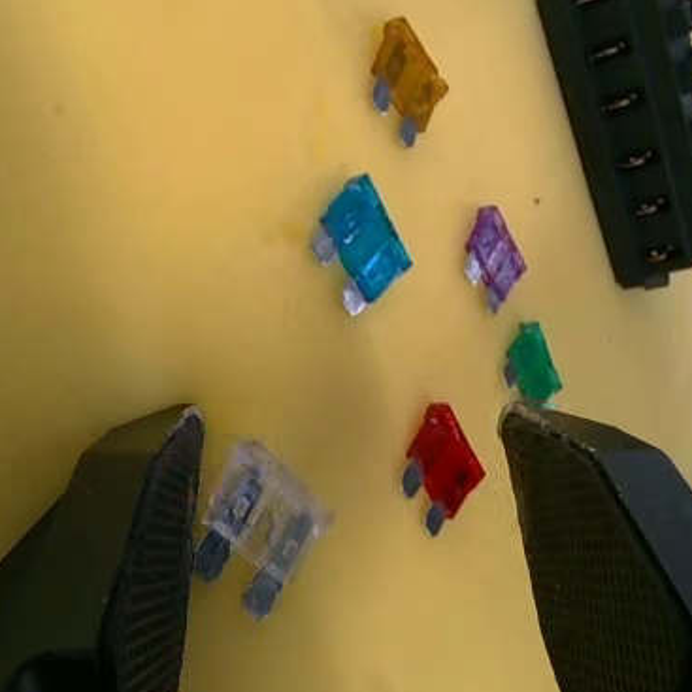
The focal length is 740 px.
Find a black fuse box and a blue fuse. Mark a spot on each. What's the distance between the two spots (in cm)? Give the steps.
Black fuse box: pixel (619, 19), depth ≈ 20.7 cm
Blue fuse: pixel (355, 232), depth ≈ 12.3 cm
Offset across the image ≈ 11.3 cm
Depth offset = 20.7 − 12.3 = 8.4 cm
Distance = √(offset across the image² + depth offset²) = √(11.3² + 8.4²) = 14.1 cm
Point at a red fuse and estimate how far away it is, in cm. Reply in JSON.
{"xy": [444, 466], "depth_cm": 13.7}
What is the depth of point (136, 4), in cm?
9.6
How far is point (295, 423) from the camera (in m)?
0.11
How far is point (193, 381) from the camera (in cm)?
9.8
